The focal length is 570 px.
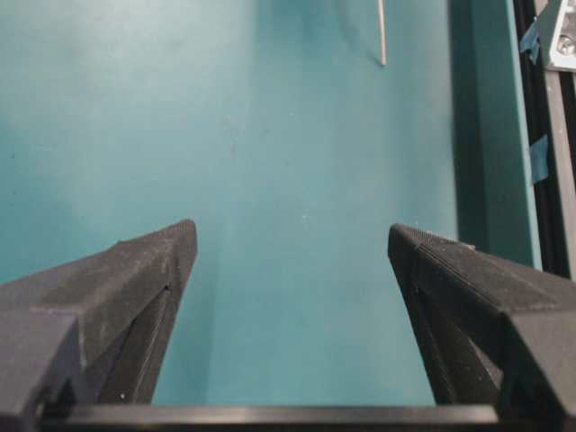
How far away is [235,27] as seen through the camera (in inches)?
11.15

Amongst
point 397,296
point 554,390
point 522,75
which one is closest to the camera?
point 554,390

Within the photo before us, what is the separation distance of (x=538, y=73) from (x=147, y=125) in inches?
6.82

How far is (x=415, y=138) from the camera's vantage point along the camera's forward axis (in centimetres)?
26.6

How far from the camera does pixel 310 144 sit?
26.1 centimetres

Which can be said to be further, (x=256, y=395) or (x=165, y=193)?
(x=165, y=193)

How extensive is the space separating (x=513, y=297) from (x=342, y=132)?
0.570ft

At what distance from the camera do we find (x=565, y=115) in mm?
236

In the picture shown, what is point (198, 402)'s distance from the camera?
0.22 m

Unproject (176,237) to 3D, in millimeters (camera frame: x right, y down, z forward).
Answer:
(-27, 7, 155)

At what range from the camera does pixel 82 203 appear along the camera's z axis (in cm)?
24.2

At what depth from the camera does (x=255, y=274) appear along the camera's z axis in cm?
23.6

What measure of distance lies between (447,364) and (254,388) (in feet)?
0.35

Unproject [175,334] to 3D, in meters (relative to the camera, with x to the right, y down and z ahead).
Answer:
(-0.040, 0.048, 0.224)

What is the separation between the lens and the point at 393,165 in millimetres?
260

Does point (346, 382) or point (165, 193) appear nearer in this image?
point (346, 382)

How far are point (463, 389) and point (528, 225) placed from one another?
151mm

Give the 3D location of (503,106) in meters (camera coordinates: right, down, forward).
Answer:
(0.109, -0.051, 0.276)

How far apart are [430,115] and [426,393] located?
127mm

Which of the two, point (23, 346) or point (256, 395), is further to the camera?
point (256, 395)

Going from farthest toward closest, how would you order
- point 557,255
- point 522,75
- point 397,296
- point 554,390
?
point 522,75, point 397,296, point 557,255, point 554,390

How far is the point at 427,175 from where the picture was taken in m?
0.26

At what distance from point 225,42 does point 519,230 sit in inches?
6.40
